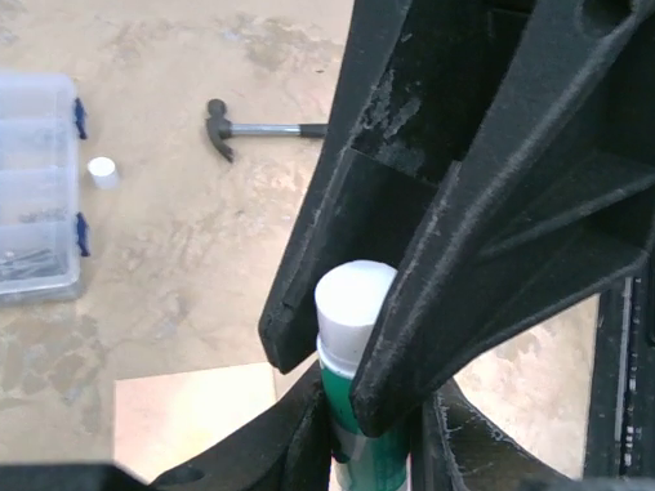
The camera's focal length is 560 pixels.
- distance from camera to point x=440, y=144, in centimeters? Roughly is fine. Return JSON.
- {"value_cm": 13}
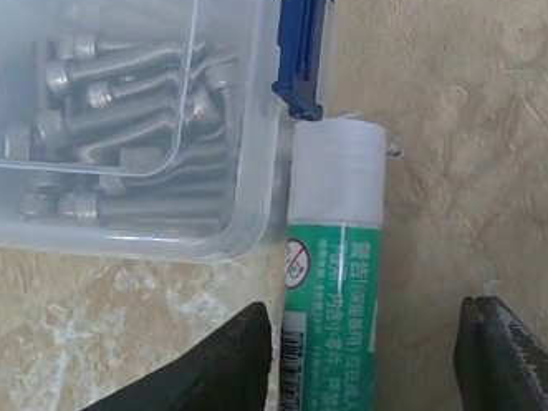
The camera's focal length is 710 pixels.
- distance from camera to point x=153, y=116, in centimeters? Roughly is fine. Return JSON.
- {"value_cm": 14}
